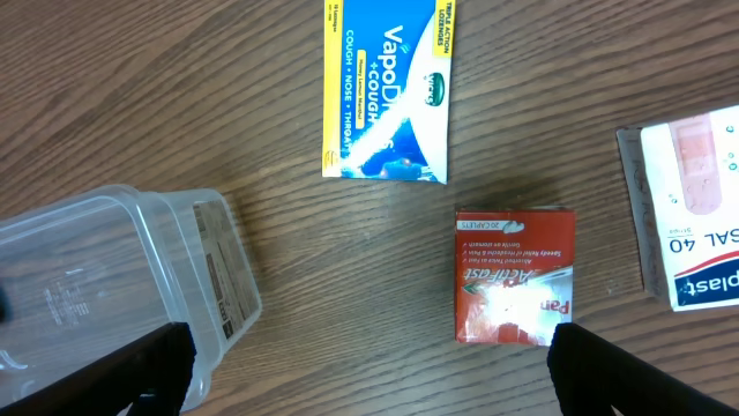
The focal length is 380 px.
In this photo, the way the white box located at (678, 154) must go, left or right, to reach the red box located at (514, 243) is left.
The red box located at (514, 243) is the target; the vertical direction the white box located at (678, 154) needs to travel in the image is down.
